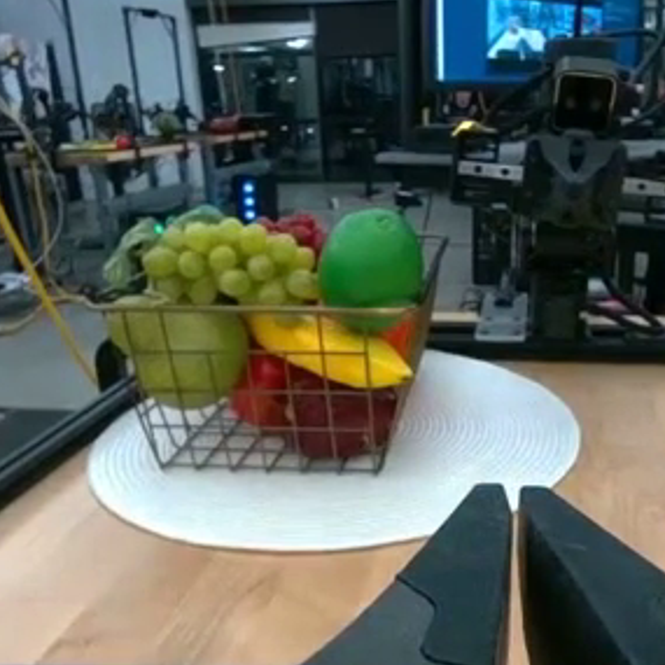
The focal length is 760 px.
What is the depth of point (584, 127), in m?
0.570
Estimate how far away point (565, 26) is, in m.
1.486
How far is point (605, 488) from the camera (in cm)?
50.2
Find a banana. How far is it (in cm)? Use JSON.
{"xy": [353, 358], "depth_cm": 48.4}
